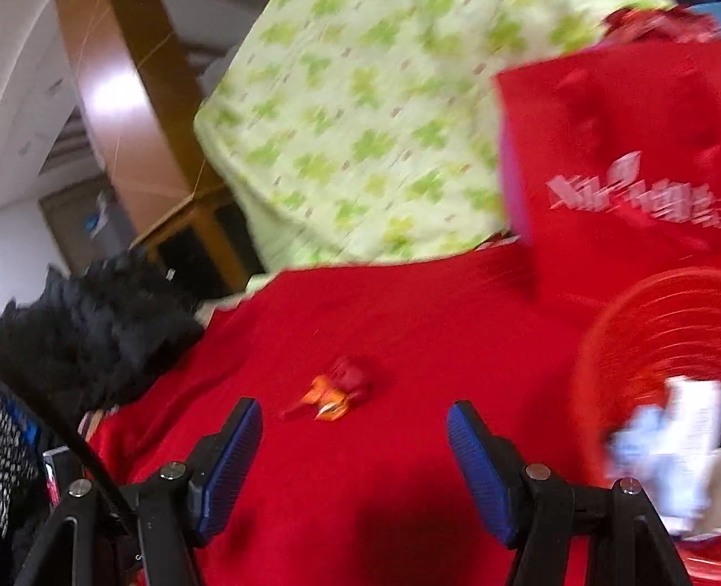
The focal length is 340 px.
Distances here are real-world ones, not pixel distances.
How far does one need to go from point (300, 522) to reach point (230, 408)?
1.102 feet

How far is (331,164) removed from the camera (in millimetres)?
1049

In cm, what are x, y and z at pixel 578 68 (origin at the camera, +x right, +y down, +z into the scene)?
(21.0, -21.9, 22.6)

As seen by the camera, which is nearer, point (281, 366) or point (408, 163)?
point (281, 366)

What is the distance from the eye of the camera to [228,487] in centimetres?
7.9

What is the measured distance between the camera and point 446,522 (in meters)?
0.25

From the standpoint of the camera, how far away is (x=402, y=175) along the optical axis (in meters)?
0.99

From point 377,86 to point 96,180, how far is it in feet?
15.58

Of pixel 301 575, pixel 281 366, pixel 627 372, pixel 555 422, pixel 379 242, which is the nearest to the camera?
pixel 627 372

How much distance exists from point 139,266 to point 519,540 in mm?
1330

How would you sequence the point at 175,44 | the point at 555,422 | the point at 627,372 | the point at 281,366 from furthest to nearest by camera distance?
the point at 175,44, the point at 281,366, the point at 555,422, the point at 627,372

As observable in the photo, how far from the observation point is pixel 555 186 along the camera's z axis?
0.34 m

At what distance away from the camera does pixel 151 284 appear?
40.01 inches

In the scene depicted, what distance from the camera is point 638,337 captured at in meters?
0.21

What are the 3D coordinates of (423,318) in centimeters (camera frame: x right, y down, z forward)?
(10.9, 4.3, 58.1)

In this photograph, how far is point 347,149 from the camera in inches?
40.28

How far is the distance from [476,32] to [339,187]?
0.63 meters

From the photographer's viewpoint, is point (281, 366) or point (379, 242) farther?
point (379, 242)

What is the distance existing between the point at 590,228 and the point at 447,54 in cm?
64.5

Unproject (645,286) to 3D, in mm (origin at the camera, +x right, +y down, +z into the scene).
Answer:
(225, -9, 201)

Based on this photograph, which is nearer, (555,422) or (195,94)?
(555,422)

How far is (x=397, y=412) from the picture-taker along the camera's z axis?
413 millimetres

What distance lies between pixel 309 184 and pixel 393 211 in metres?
0.30
